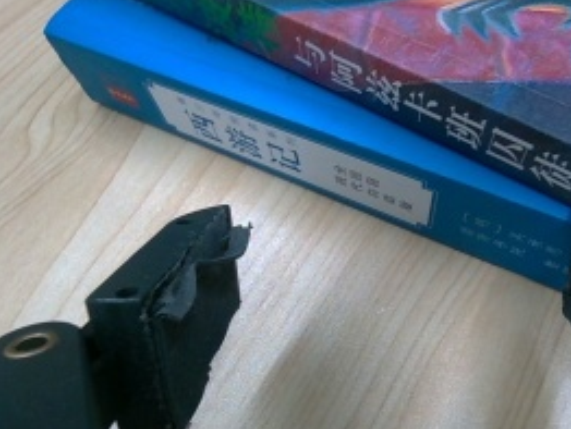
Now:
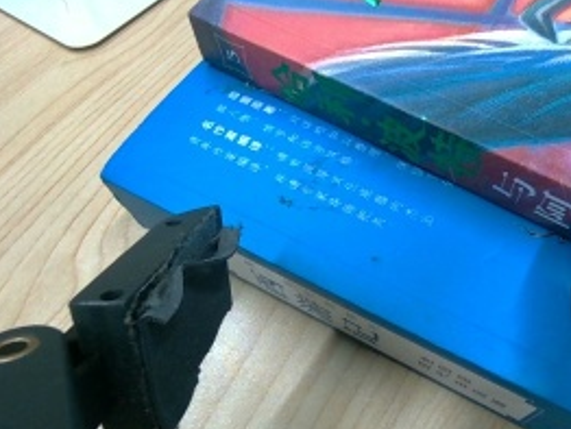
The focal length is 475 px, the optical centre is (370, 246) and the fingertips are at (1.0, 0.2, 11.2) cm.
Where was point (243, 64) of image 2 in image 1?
out of view
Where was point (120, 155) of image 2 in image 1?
[66, 12]
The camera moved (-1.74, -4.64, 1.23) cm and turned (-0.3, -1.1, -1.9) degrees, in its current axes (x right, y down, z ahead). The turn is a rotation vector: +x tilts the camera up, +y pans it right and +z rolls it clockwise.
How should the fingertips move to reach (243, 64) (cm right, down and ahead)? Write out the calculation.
Match in image 1: out of view, so can't triangulate
Estimated depth: about 12.5 cm
Right of the camera = (x - centre x) * depth / focal length = (243 - 370) * 12.5 / 475 = -3.3 cm
Down from the camera = (y - centre y) * depth / focal length = (64 - 246) * 12.5 / 475 = -4.8 cm
Offset = (right, down, depth) - fingertips = (-3.3, -4.8, 12.5) - (1.0, 0.2, 11.2) = (-4.3, -5.0, 1.3) cm
If I closed now, would that point be between the fingertips? no
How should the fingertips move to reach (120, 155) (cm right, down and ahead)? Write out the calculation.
Match in image 1: (66, 12)
Lens distortion: small
Corrected for the turn = (66, 12) rotated by (0.3, 1.1, 1.9) degrees = (86, 2)
Parallax in y = 2 - 155 = -153 px
Pixels from centre = 2 - 246 = -244 px
Depth = (focal length * move down - pixels from centre * move ahead) / parallax = (475 * (-4.64) - (-244) * 1.23) / (-153) = (-2204 - (-300.12)) / (-153) = -1903.88 / (-153) = 12.4 cm
Right of the camera = (x - centre x) * depth / focal length = (120 - 370) * 12.4 / 475 = -6.5 cm
Down from the camera = (y - centre y) * depth / focal length = (155 - 246) * 12.4 / 475 = -2.4 cm
Offset = (right, down, depth) - fingertips = (-6.5, -2.4, 12.4) - (1.0, 0.2, 11.2) = (-7.5, -2.6, 1.2) cm
If I closed now, would that point be between the fingertips? no
